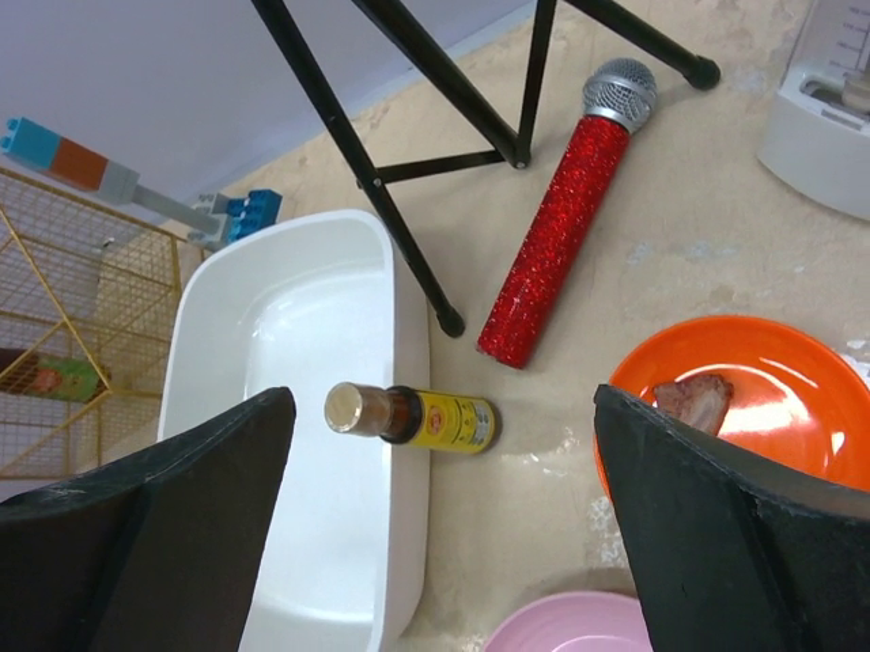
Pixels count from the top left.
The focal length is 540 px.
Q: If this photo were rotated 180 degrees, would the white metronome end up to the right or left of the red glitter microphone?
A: left
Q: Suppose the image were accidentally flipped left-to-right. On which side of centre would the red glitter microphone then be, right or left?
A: left
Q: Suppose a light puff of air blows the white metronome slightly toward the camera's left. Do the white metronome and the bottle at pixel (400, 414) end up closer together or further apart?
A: closer together
